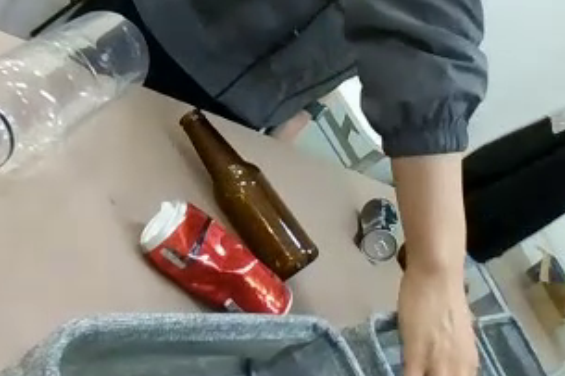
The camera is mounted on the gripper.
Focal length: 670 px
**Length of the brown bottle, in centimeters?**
~19.2 cm

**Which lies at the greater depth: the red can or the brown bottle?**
the brown bottle

